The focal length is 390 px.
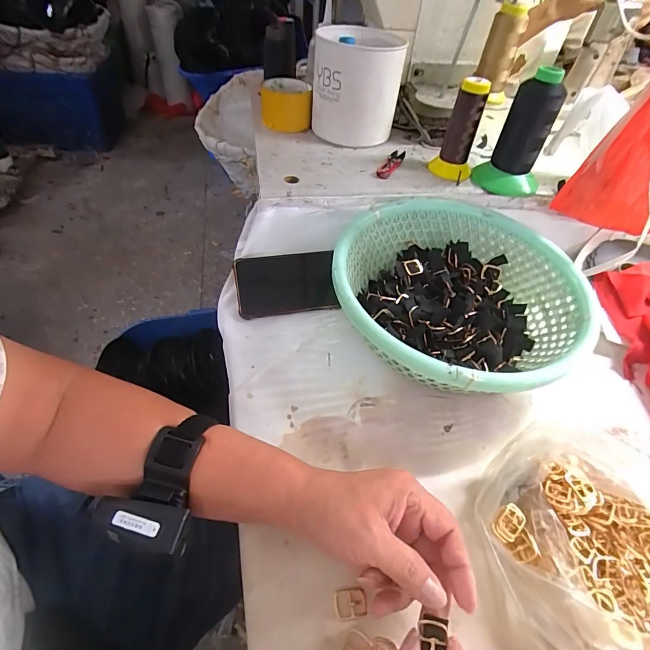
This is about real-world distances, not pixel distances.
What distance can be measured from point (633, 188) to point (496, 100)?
26.1 centimetres

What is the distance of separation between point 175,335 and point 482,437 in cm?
96.8

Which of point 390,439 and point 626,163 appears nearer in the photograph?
point 390,439

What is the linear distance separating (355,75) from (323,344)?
351mm

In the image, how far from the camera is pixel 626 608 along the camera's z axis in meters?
0.28

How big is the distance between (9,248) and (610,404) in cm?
202.0

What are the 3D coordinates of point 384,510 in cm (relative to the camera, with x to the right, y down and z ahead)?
(4.0, 12.4, 25.7)

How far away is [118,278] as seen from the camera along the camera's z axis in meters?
1.55

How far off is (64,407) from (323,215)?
1.108 feet

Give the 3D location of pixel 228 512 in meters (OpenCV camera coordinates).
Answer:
(-0.074, 0.144, 0.295)

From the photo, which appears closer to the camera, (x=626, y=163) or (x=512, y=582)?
(x=512, y=582)

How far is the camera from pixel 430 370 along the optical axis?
31.9cm

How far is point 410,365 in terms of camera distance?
1.066 feet

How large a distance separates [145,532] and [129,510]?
2.2 centimetres

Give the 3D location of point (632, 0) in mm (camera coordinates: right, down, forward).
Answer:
(509, -537, 638)

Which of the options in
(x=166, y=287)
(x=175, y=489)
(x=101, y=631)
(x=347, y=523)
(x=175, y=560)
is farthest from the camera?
(x=166, y=287)

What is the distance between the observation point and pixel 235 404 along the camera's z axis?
38.7 centimetres

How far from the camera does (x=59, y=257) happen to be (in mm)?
1592

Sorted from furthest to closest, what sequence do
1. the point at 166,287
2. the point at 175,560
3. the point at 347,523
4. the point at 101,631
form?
the point at 166,287 > the point at 175,560 > the point at 101,631 > the point at 347,523

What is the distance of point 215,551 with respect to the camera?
43.4 cm

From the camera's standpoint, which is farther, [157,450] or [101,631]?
[101,631]

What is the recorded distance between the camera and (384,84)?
0.52 meters

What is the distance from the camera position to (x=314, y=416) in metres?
0.38
